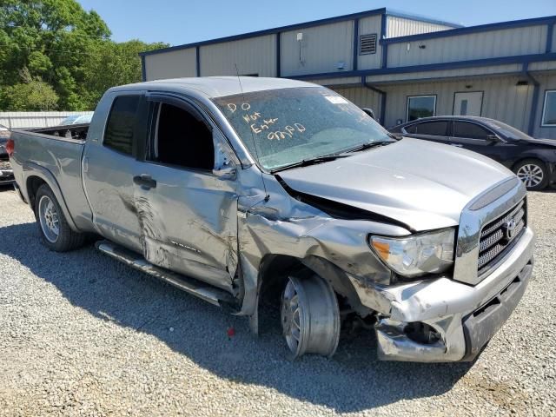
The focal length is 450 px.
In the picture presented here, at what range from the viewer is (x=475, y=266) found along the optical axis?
8.52ft

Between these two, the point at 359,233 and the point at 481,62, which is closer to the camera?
the point at 359,233

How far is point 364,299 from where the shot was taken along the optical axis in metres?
2.55

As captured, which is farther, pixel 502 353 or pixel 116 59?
pixel 116 59

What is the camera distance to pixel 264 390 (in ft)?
9.36

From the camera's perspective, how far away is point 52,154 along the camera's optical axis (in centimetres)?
503

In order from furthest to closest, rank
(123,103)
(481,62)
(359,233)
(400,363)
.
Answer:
(481,62) > (123,103) > (400,363) > (359,233)

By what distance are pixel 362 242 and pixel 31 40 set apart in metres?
56.4

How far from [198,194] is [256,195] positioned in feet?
1.88

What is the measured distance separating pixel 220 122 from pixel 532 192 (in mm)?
8179

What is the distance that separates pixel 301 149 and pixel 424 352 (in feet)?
5.26

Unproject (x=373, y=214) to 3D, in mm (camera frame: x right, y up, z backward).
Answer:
(538, -32, -2545)

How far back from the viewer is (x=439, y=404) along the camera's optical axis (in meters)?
2.67

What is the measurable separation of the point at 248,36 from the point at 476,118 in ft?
50.2

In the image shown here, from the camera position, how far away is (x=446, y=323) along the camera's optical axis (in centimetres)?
246

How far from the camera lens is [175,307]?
399cm

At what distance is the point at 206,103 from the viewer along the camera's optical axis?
340 cm

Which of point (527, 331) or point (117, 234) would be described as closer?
point (527, 331)

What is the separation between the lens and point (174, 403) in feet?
9.03

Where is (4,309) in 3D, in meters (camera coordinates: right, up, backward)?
(-2.45, -0.91, -4.04)

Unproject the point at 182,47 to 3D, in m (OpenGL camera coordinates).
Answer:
(-5.60, 9.40, -26.28)

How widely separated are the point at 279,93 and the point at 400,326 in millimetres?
2176

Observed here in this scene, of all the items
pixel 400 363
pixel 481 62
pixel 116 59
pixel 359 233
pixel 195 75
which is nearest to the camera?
pixel 359 233
